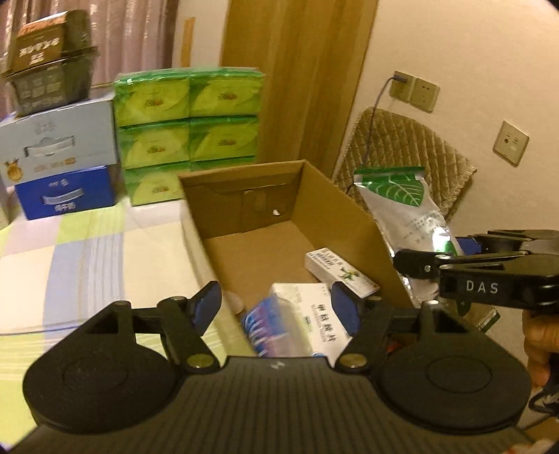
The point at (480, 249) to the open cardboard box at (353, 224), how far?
183 millimeters
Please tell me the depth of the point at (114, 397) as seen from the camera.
40 millimeters
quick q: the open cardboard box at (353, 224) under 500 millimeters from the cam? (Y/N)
Y
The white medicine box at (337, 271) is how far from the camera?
349 millimeters
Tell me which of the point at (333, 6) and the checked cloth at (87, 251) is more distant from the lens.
the point at (333, 6)
